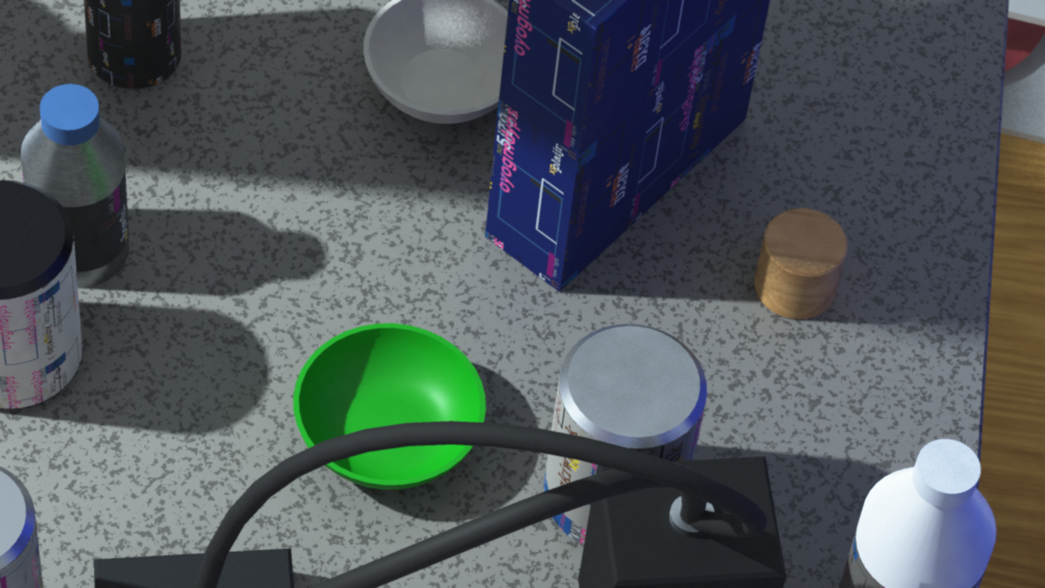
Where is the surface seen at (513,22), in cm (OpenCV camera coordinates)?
(-0.4, -13.7, 162.5)

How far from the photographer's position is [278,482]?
58.03 inches

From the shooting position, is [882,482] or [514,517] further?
[882,482]

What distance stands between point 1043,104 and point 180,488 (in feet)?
4.781

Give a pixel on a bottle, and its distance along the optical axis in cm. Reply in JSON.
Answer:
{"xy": [82, 177], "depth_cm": 167.1}

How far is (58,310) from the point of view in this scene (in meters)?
1.644

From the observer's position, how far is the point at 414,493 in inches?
66.32

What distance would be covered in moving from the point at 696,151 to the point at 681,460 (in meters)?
0.253

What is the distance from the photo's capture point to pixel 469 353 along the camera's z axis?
1737mm

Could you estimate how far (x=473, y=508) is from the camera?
168.2cm

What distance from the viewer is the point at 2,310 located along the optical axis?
5.306 ft

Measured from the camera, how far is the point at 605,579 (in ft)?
5.109

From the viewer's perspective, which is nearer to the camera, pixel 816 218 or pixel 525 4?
pixel 525 4

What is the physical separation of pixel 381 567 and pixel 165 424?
0.909ft

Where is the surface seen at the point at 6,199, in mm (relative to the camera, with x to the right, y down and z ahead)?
(-262, -48, 1639)

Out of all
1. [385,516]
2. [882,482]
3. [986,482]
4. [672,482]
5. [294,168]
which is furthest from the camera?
[986,482]

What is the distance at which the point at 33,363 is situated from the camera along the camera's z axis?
166.3 cm

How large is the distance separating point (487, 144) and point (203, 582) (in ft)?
1.220
